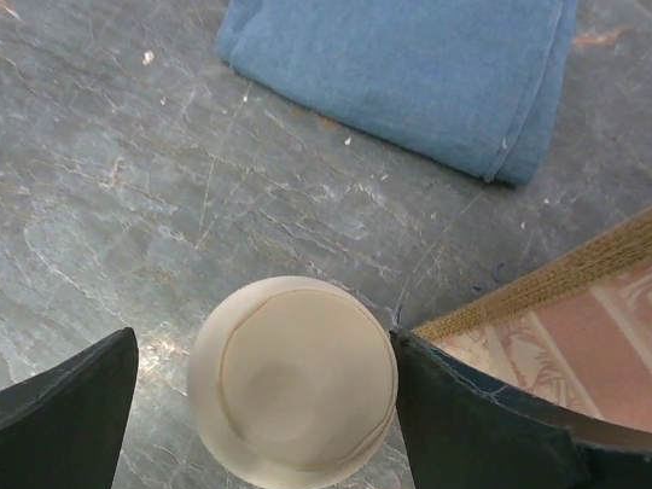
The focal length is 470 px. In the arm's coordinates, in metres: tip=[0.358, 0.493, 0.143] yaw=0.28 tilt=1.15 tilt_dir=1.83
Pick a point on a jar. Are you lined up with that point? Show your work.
Jar: at (291, 384)
Going straight down, the gripper lands at: (261, 344)
Offset right in the image ≈ 0.006 m
Offset up in the image ≈ -0.014 m
Image right, in the arm's axes = (cos(yaw), sin(yaw)) = (cos(0.28), sin(0.28)) = (0.961, 0.276)
Image up, in the arm's axes = (-sin(yaw), cos(yaw)) = (-0.276, 0.961)
Move = offset right × image right + offset up × image up = 0.006 × (0.961, 0.276) + (-0.014) × (-0.276, 0.961) = (0.010, -0.012) m
New position = tip + move = (0.358, 0.493) + (0.010, -0.012) = (0.368, 0.481) m
Length of the move = √(0.010² + (-0.012)²) = 0.016 m
Lined up (within 0.02 m)? 0.016 < 0.02, so yes
